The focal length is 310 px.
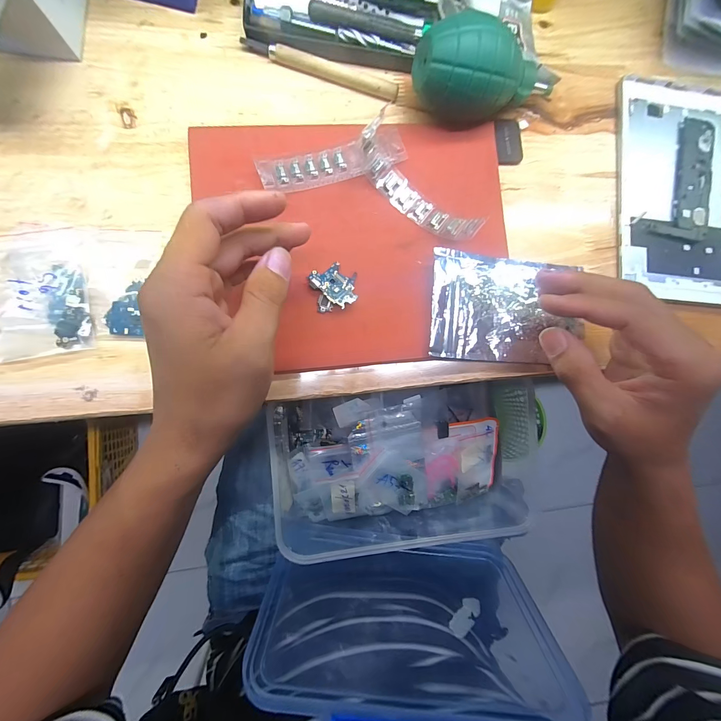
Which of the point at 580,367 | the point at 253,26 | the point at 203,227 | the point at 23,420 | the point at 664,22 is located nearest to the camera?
the point at 203,227

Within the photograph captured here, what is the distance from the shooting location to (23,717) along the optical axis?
0.550 ft

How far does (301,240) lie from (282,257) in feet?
0.110

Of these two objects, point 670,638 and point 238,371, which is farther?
point 670,638

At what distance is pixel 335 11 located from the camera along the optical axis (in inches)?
9.32

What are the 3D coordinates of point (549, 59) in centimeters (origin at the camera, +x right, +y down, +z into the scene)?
(17.1, -27.3, 27.9)

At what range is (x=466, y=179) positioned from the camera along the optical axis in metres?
0.262

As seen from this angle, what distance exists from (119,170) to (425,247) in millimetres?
242

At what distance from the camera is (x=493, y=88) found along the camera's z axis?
0.223 metres

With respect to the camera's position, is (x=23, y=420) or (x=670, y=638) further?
(x=670, y=638)

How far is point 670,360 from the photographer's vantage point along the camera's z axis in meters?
0.166

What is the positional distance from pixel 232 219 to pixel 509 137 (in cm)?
25.5

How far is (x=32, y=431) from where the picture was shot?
28.60 inches

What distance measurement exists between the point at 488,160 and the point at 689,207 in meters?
0.188

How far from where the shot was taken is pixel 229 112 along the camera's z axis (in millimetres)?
246

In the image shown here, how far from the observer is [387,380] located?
0.247 meters

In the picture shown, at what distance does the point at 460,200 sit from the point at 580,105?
151 mm

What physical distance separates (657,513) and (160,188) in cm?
44.7

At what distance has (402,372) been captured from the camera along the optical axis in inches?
9.81

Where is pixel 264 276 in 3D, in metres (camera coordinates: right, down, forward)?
(-0.051, -0.044, 0.162)

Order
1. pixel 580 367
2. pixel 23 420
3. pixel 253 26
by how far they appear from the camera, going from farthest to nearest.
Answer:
pixel 253 26 > pixel 23 420 > pixel 580 367

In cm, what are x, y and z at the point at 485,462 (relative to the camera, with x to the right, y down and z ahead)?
(14.2, 11.6, 34.9)

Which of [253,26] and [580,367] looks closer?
[580,367]
